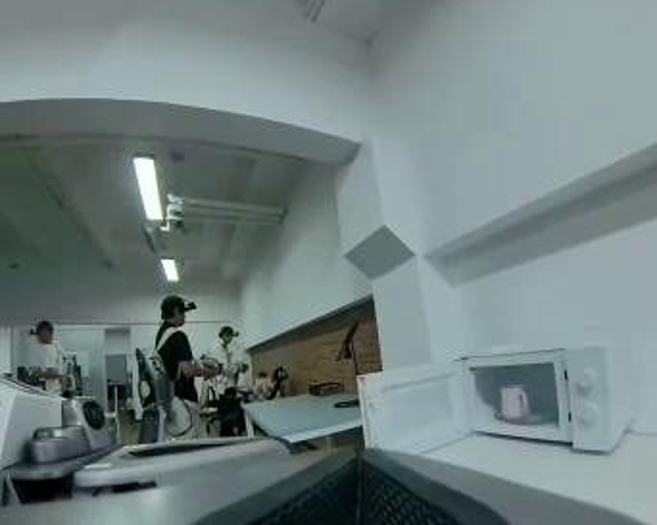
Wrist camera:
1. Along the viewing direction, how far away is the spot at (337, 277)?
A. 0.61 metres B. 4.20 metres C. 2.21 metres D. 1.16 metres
C
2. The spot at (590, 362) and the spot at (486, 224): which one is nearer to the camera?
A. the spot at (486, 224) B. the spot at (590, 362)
B
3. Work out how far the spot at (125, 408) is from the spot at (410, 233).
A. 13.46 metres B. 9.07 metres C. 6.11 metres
C
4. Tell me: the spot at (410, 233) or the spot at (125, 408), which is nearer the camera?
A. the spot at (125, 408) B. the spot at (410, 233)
B
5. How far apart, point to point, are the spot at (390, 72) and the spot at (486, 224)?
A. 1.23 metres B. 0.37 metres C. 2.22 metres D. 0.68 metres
A
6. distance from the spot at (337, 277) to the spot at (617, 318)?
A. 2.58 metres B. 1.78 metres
B
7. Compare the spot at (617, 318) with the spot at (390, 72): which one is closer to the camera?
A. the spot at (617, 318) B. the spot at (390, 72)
A
